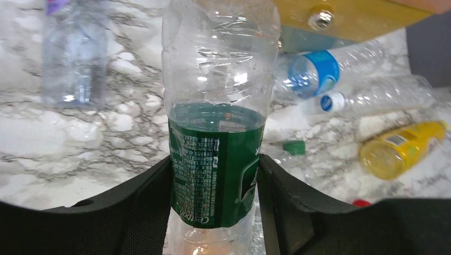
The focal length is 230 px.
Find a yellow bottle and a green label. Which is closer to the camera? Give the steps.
Yellow bottle: at (393, 152), depth ≈ 36.0 cm
Green label: at (216, 130), depth ≈ 10.2 cm
Comparison: 10.2 < 36.0
Closer to the camera: green label
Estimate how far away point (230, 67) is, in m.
0.10
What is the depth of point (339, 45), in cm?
30.2
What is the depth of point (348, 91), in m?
0.40
